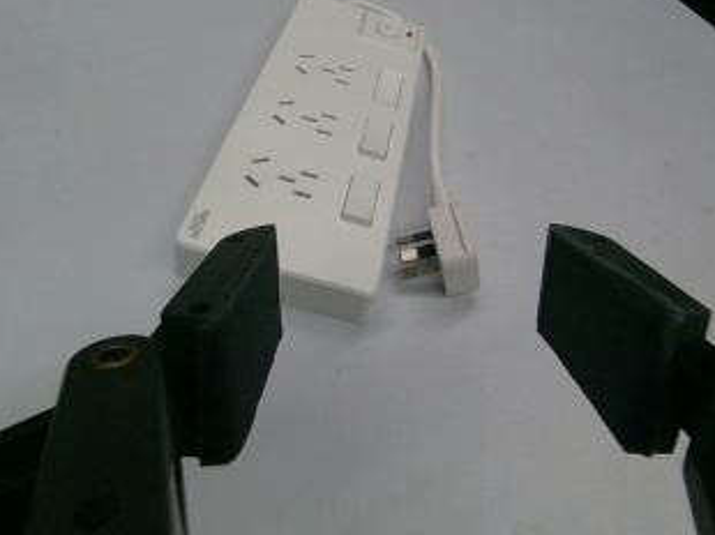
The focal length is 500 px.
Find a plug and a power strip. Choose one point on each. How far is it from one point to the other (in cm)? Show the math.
Plug: at (437, 252), depth ≈ 22.4 cm
Power strip: at (305, 171), depth ≈ 23.5 cm
Difference across the image ≈ 7.1 cm
Depth difference = 23.5 - 22.4 = 1.1 cm
Straight-line distance = sqrt(difference across the image^2 + depth difference^2) = sqrt(7.1^2 + 1.1^2) = 7.2 cm
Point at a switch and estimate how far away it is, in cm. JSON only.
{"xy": [363, 187], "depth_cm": 23.5}
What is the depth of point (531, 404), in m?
0.222
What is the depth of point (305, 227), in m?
0.219
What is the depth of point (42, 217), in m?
0.218
